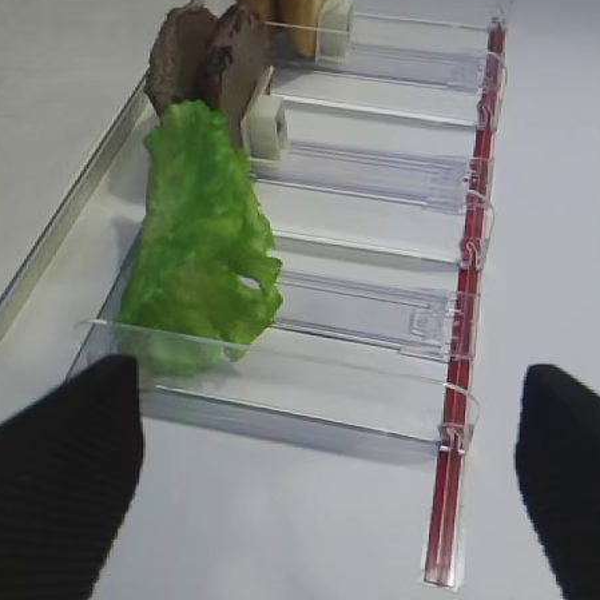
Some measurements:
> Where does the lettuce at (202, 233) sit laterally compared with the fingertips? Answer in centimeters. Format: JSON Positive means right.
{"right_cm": -5.7}
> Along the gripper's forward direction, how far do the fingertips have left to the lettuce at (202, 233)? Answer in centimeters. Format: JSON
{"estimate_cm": 15.9}
